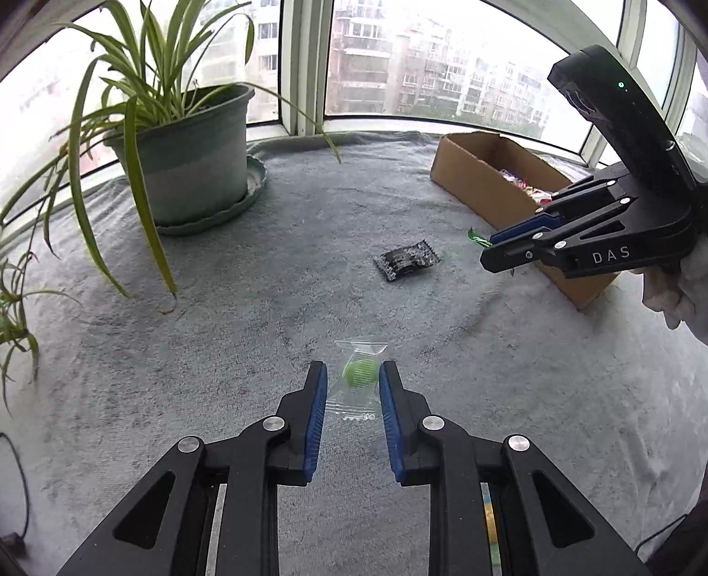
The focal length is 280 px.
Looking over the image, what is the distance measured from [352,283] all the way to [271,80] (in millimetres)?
346

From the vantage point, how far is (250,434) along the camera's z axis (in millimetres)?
67

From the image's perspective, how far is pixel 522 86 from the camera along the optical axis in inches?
16.63

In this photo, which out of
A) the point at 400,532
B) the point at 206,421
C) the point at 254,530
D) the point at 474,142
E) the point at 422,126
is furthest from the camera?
the point at 422,126

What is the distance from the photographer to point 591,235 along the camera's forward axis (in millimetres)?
99

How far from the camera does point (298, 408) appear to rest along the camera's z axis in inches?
3.23

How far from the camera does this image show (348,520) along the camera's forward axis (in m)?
0.115

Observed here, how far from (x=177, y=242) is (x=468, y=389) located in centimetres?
27.7

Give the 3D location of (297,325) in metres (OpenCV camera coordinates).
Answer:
(-0.039, 0.026, 0.190)

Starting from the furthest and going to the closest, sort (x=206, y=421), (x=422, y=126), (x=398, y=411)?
(x=422, y=126), (x=206, y=421), (x=398, y=411)

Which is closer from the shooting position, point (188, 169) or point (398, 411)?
point (398, 411)

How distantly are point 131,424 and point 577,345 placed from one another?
36.5cm

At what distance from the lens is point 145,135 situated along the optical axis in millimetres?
143

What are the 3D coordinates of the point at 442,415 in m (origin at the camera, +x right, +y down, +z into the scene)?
(0.056, 0.080, 0.159)

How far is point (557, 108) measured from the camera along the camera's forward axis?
48.0 centimetres

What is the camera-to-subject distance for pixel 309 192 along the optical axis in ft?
0.954

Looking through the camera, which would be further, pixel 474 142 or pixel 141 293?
pixel 474 142

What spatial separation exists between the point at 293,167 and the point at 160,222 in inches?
6.91

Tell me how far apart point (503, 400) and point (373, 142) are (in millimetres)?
389

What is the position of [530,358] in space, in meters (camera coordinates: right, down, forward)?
(0.140, 0.055, 0.189)

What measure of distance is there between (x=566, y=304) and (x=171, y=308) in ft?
1.189

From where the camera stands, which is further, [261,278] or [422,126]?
[422,126]

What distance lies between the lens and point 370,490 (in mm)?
128
